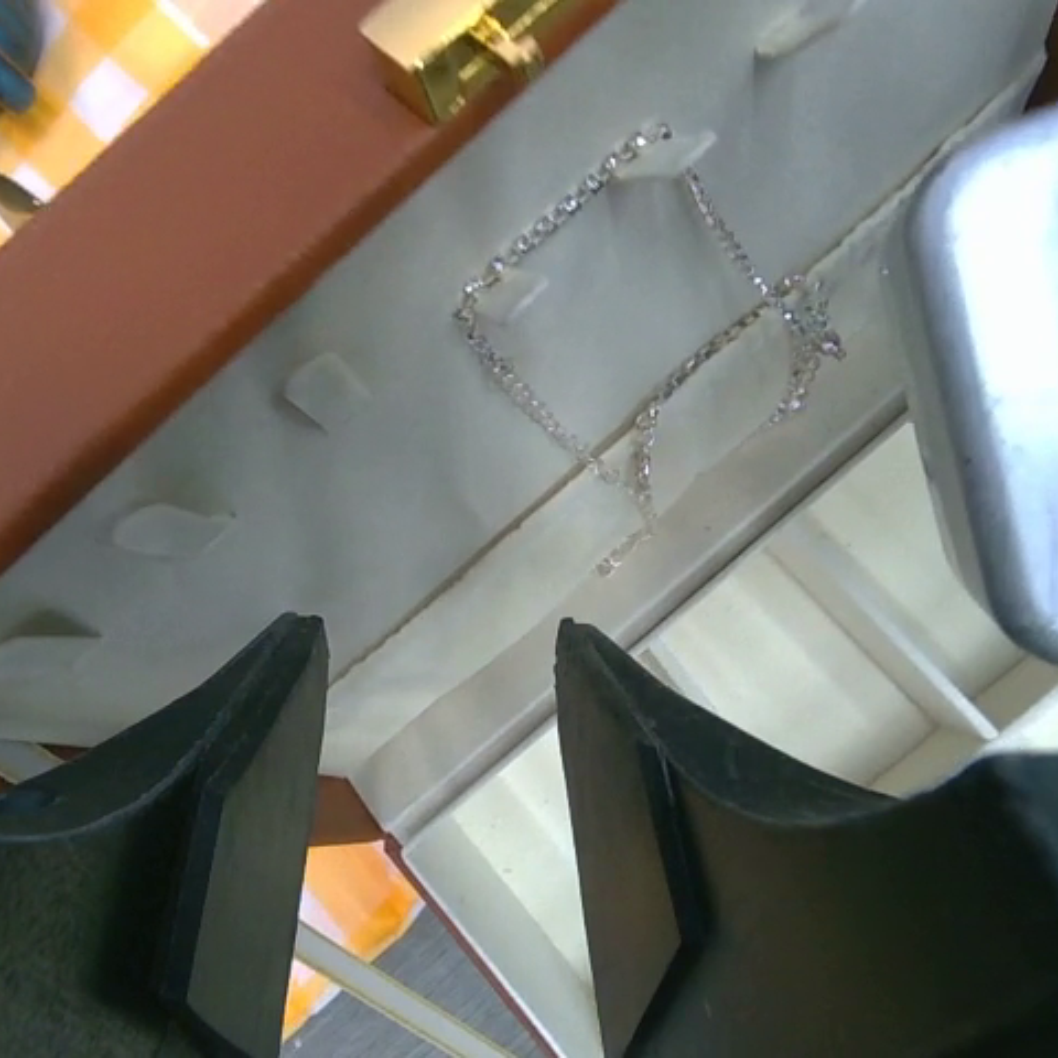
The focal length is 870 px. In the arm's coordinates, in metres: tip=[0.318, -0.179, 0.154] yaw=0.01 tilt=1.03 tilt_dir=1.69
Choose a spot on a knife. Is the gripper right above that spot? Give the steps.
Knife: at (12, 203)
Where the gripper would land: (486, 644)
Gap right in the picture ≈ -0.186 m
Gap up in the picture ≈ 0.166 m
Picture right, in the arm's axes = (cos(yaw), sin(yaw)) = (cos(0.01), sin(0.01)) = (1.000, 0.010)
Picture up, in the arm's axes = (-sin(yaw), cos(yaw)) = (-0.010, 1.000)
Move = gap right × picture right + gap up × picture up = -0.186 × (1.000, 0.010) + 0.166 × (-0.010, 1.000) = (-0.188, 0.164) m
Target = tip + move = (0.318, -0.179) + (-0.188, 0.164) = (0.130, -0.015) m
Length of the move = √((-0.188)² + 0.164²) = 0.249 m
Lined up (within 0.02 m)? 0.249 ≥ 0.02, so no
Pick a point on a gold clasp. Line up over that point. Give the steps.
Gold clasp: at (444, 49)
Where the gripper would land: (486, 644)
Gap right in the picture ≈ 0.017 m, ignoring height (the point only appears left of the landing spot because of the viewpoint)
Gap up in the picture ≈ 0.043 m
Picture right, in the arm's axes = (cos(yaw), sin(yaw)) = (cos(0.01), sin(0.01)) = (1.000, 0.010)
Picture up, in the arm's axes = (-sin(yaw), cos(yaw)) = (-0.010, 1.000)
Move = gap right × picture right + gap up × picture up = 0.017 × (1.000, 0.010) + 0.043 × (-0.010, 1.000) = (0.017, 0.043) m
Target = tip + move = (0.318, -0.179) + (0.017, 0.043) = (0.335, -0.136) m
Length of the move = √(0.017² + 0.043²) = 0.046 m
Lined up already (within 0.02 m)? 0.046 ≥ 0.02, so no
